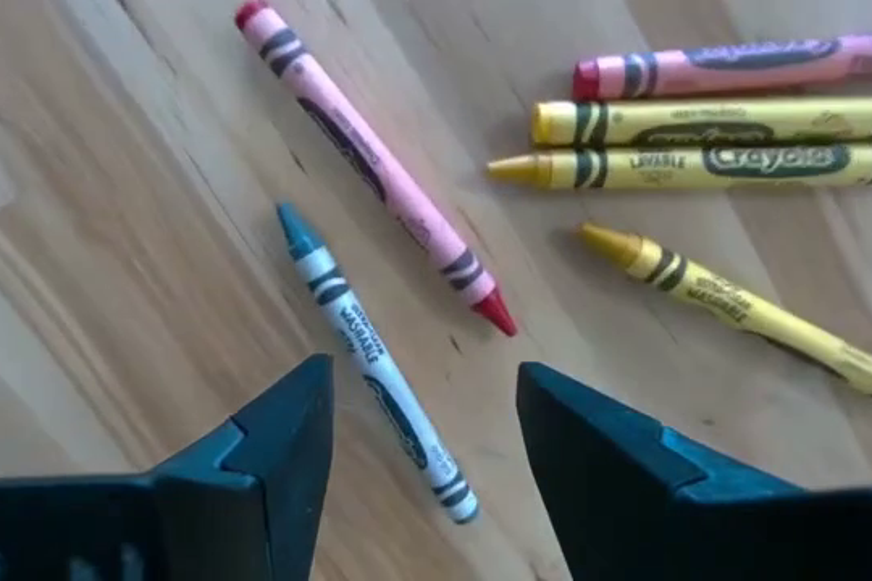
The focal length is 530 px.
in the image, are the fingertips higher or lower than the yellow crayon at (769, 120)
lower

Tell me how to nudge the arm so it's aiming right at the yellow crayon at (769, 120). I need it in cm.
right by 7.0 cm, up by 5.1 cm

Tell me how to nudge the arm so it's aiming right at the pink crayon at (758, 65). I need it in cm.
right by 6.7 cm, up by 6.2 cm

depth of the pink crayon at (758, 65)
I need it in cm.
10.9 cm

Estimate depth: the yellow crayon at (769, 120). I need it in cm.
11.1 cm

